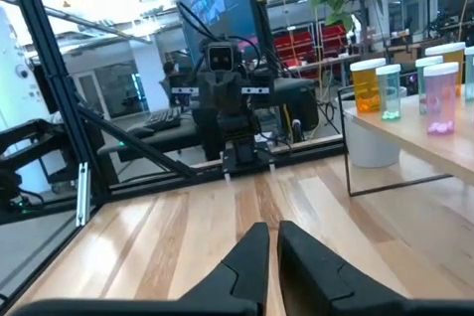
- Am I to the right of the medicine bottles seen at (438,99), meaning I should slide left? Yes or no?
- No.
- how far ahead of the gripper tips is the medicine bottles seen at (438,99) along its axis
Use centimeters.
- Around 20.4 centimeters forward.
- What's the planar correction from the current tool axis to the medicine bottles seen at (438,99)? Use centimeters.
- You'd move 16.9 centimeters right and 2.1 centimeters up.
